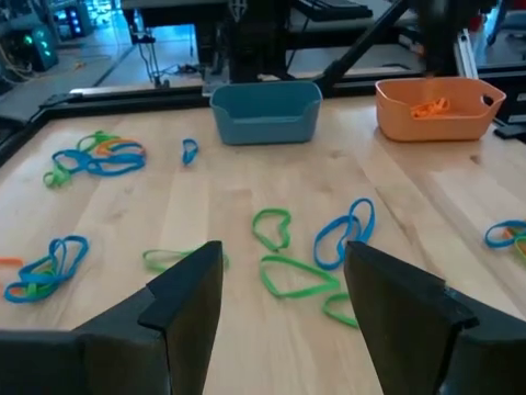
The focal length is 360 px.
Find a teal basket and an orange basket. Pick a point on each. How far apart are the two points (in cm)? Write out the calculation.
Teal basket: pixel (266, 111), depth ≈ 56.2 cm
Orange basket: pixel (476, 99), depth ≈ 51.1 cm
Gap across the image ≈ 30.2 cm
Depth gap = 56.2 − 51.1 = 5.1 cm
Straight-line distance = √(gap across the image² + depth gap²) = √(30.2² + 5.1²) = 30.6 cm
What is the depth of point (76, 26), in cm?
512.5
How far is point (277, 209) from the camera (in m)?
0.38
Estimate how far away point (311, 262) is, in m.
0.31
